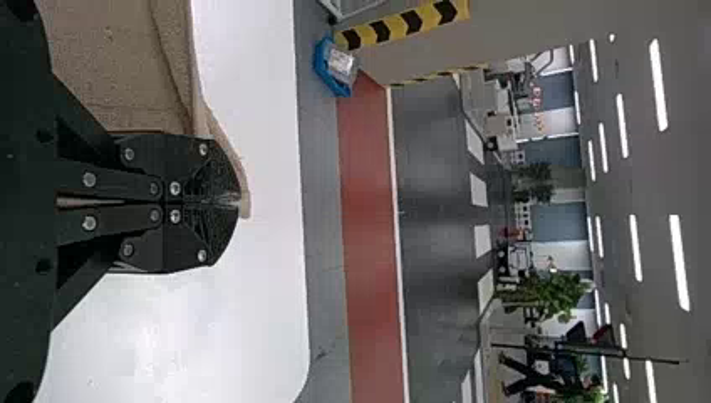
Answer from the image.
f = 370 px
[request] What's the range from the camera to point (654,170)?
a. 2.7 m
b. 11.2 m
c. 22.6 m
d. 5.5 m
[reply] d
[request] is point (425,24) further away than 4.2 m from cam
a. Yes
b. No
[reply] b
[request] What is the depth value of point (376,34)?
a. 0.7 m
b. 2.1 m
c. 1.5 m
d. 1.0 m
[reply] b
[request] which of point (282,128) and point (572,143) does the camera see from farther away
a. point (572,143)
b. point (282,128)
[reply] a
